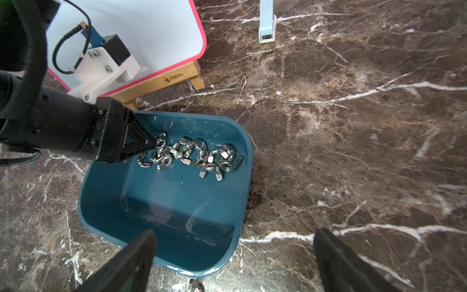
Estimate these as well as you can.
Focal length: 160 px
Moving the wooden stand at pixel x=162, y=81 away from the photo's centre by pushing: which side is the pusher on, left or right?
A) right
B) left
A
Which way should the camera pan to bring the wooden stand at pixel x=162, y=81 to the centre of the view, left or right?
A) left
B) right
A
